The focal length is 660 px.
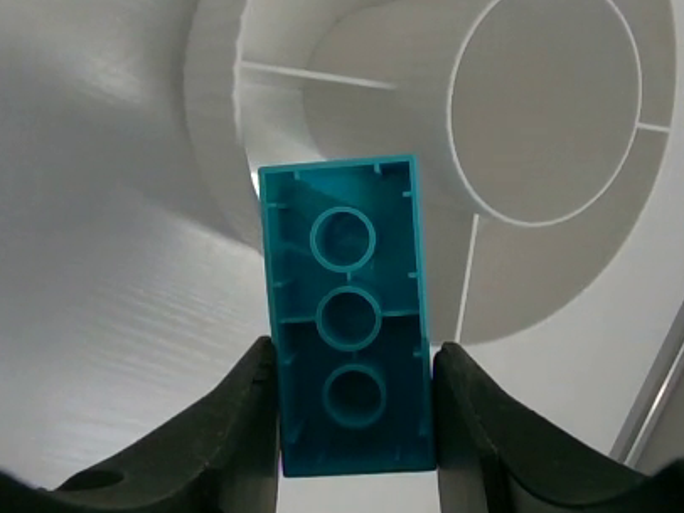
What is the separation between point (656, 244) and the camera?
1.185ft

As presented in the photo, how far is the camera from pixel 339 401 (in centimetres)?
13.1

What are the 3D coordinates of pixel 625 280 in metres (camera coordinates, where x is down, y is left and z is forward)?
(0.013, -0.156, 0.358)

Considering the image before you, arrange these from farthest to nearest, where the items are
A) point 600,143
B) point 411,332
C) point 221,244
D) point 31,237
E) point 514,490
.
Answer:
point 221,244 > point 31,237 > point 600,143 > point 411,332 > point 514,490

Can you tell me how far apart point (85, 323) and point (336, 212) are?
153 mm

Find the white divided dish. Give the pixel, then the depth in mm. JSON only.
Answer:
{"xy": [241, 31], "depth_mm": 152}

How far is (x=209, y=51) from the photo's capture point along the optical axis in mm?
180

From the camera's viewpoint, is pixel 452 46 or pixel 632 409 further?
pixel 632 409

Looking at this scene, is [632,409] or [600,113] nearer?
[600,113]

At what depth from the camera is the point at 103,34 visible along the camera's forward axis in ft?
0.733

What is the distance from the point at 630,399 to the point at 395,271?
314 mm

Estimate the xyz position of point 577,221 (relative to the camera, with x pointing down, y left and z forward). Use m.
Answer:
(-0.013, -0.083, 0.231)

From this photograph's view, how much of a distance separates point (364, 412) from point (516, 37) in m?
0.128

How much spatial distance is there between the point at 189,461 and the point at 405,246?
0.064 meters

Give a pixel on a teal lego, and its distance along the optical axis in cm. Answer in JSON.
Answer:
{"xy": [351, 317], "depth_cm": 13.1}

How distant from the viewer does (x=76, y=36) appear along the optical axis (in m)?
0.220

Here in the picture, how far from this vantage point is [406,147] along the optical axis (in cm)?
17.3

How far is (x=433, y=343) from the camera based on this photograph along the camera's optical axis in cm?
20.2

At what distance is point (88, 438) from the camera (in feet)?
0.837
